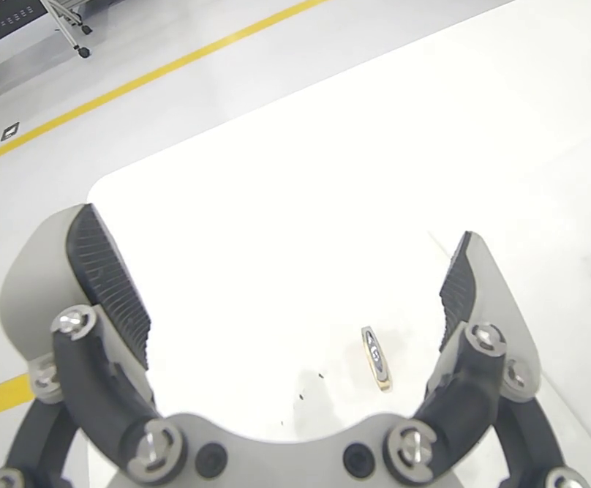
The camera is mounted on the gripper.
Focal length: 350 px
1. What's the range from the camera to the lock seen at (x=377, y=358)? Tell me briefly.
Its depth is about 29.3 cm.
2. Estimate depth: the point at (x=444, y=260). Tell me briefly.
It's roughly 32.0 cm from the lens.
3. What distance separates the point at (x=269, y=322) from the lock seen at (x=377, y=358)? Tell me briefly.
Approximately 10.4 cm.
